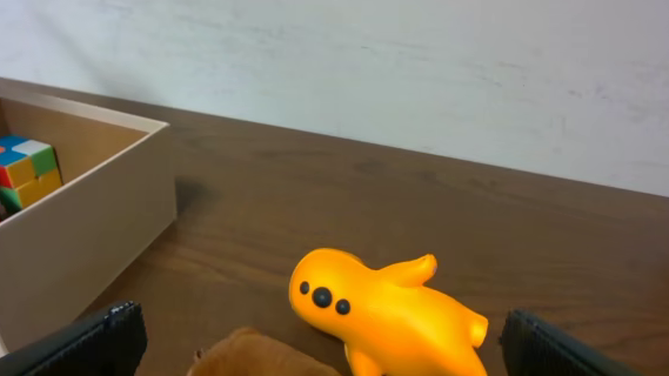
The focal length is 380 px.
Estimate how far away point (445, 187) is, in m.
0.526
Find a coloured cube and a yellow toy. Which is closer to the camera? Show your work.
Coloured cube: pixel (11, 163), depth ≈ 34.0 cm
Yellow toy: pixel (408, 330), depth ≈ 23.6 cm
Depths: 23.6 < 34.0
Closer: yellow toy
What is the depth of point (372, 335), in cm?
24.7
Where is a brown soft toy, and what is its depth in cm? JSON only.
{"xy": [251, 374], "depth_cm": 19.6}
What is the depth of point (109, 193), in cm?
27.4
